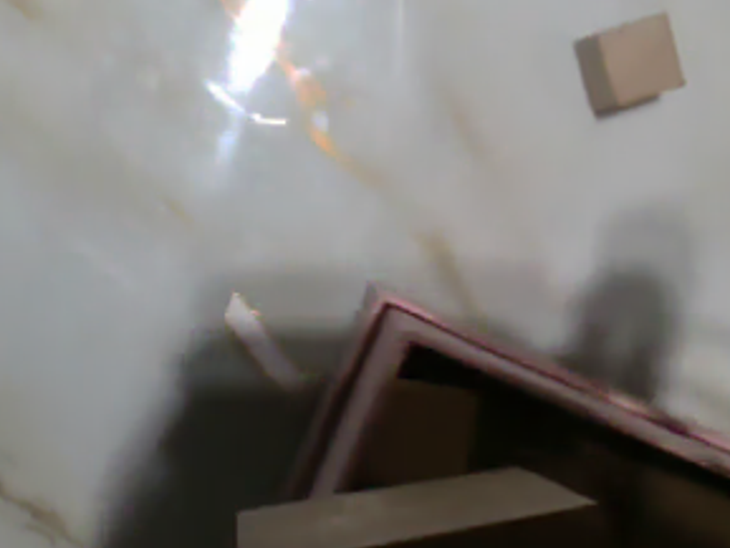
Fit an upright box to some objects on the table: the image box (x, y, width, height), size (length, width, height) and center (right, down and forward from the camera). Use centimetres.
1. small wooden cube: [576, 13, 109, 103], [2.2, 2.1, 2.2], [7.0, -5.6, 32.9] cm

